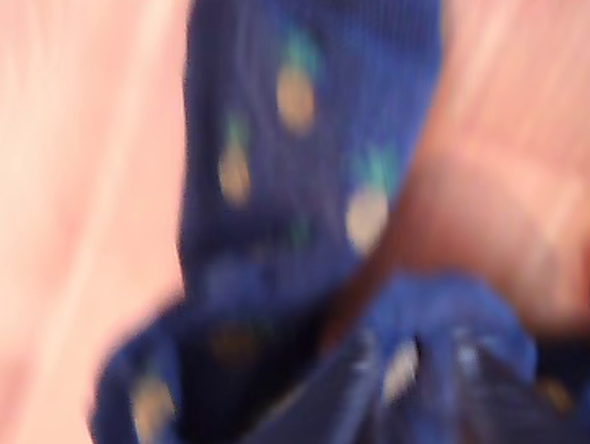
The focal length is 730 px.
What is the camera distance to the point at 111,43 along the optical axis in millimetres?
245

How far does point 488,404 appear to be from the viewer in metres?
0.10

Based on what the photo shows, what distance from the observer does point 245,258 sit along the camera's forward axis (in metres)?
0.22

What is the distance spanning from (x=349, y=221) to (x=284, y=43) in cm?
5.3

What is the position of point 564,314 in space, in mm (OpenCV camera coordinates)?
(83, 29, 220)

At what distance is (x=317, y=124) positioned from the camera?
204mm

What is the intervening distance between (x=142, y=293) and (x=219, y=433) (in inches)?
2.71

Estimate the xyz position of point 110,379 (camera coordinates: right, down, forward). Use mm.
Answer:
(-50, 43, 213)

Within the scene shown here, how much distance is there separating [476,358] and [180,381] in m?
0.11

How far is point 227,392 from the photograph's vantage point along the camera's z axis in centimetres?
21.5

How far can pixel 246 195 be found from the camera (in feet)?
0.76

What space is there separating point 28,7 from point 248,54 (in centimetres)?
8.3

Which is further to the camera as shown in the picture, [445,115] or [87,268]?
[87,268]

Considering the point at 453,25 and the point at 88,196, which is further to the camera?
the point at 88,196

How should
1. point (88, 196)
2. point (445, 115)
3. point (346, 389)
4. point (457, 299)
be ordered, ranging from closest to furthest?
point (346, 389), point (457, 299), point (445, 115), point (88, 196)

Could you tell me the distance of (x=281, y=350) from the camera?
0.22 metres

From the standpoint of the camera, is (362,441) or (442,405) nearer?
(362,441)

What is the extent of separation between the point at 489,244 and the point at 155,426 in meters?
0.11

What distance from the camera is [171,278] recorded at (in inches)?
10.11

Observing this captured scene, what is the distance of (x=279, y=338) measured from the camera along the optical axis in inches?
8.57

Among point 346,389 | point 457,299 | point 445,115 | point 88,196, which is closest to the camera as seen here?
point 346,389

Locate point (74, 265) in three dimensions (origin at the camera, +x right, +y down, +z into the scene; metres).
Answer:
(-0.075, 0.015, 0.266)

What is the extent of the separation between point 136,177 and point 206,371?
7.4 cm
